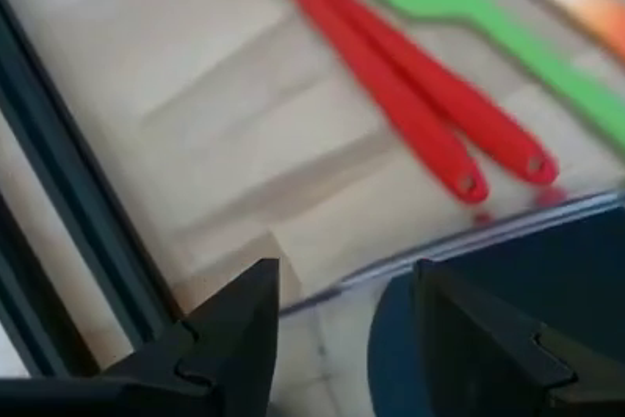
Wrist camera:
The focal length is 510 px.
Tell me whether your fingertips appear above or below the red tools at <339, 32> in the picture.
below
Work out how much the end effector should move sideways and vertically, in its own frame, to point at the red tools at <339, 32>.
right 0.007 m, then up 0.046 m
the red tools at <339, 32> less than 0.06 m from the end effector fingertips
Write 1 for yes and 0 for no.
0
